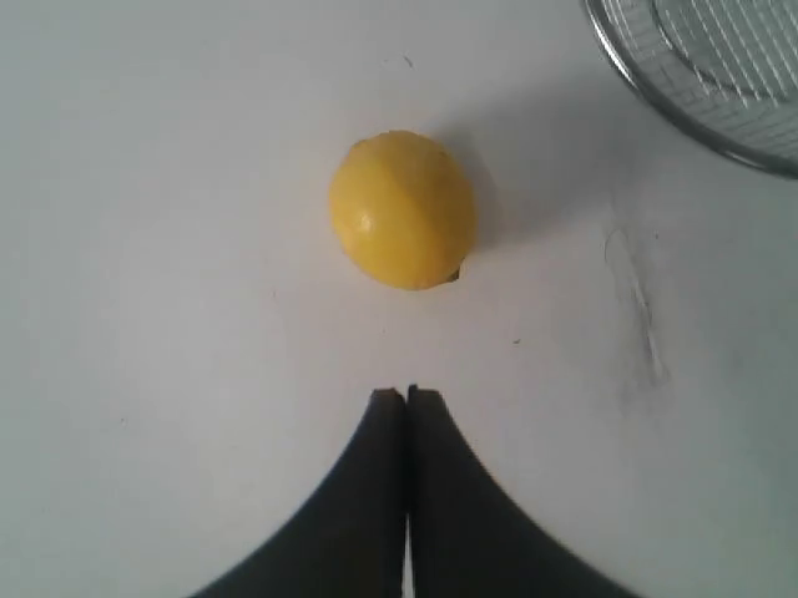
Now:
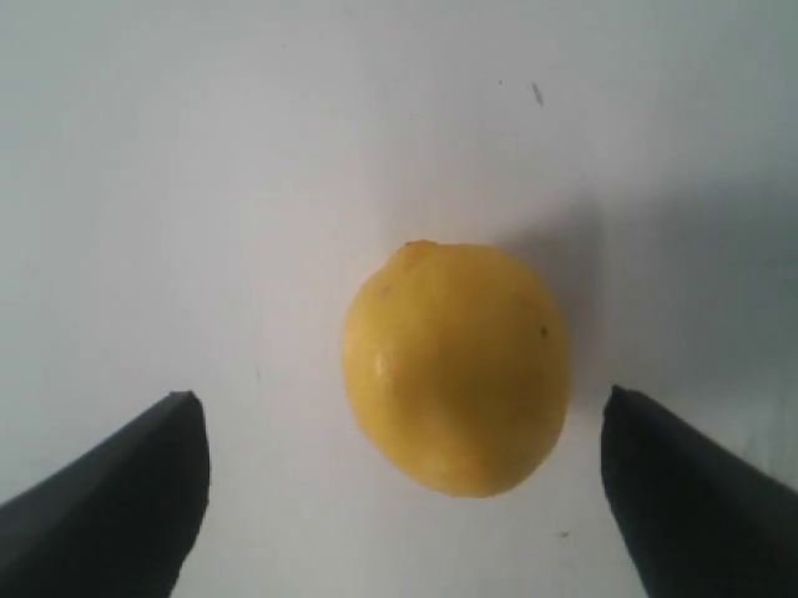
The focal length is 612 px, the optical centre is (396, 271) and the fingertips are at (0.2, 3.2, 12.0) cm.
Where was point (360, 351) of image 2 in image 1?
[344, 196]
